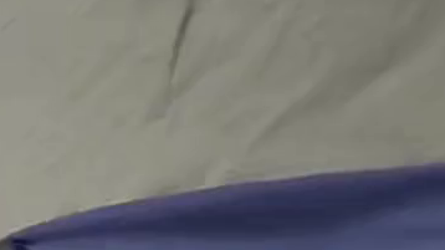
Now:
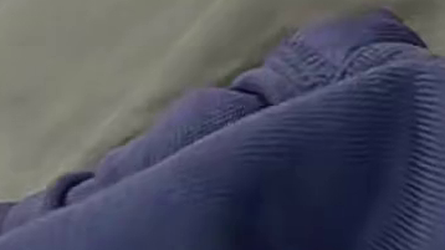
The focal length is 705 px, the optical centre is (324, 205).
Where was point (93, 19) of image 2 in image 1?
out of view
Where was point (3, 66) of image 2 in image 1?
[400, 117]
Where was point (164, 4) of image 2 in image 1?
out of view
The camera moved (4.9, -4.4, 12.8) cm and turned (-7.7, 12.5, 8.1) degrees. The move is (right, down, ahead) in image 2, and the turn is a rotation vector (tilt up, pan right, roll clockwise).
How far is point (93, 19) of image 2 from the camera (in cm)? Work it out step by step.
Match in image 1: out of view, so can't triangulate
Depth ~ 17.1 cm
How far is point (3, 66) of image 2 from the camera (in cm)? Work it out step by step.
Match in image 1: (400, 117)
Lens distortion: too large to triangulate
Depth ~ 19.0 cm
